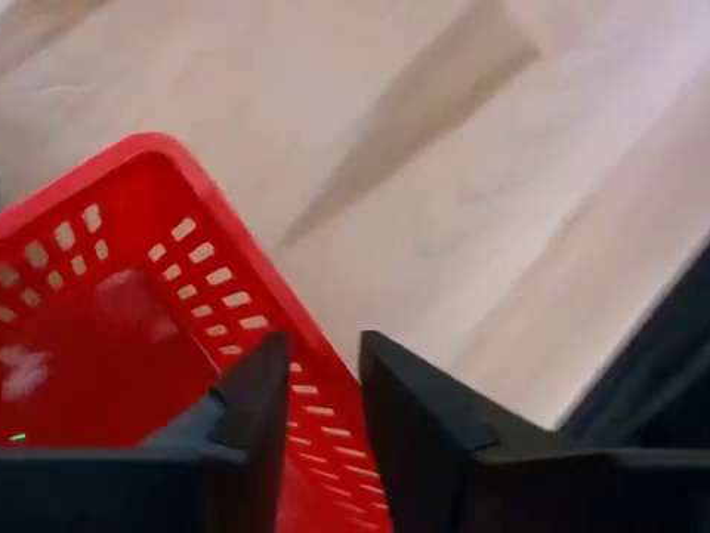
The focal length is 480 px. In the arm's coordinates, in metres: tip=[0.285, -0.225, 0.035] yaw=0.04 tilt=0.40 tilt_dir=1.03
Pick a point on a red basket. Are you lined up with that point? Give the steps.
Red basket: pixel (56, 330)
Spot straight below the gripper: (333, 354)
Offset right in the picture ≈ -0.070 m
Offset up in the picture ≈ 0.001 m
Picture right, in the arm's axes = (cos(yaw), sin(yaw)) = (cos(0.04), sin(0.04)) = (0.999, 0.040)
Picture up, in the arm's axes = (-sin(yaw), cos(yaw)) = (-0.040, 0.999)
Move = offset right × picture right + offset up × picture up = -0.070 × (0.999, 0.040) + 0.001 × (-0.040, 0.999) = (-0.070, -0.002) m
New position = tip + move = (0.285, -0.225) + (-0.070, -0.002) = (0.215, -0.227) m
Distance to move = √((-0.070)² + (-0.002)²) = 0.070 m
Lined up (within 0.02 m)? 0.070 ≥ 0.02, so no
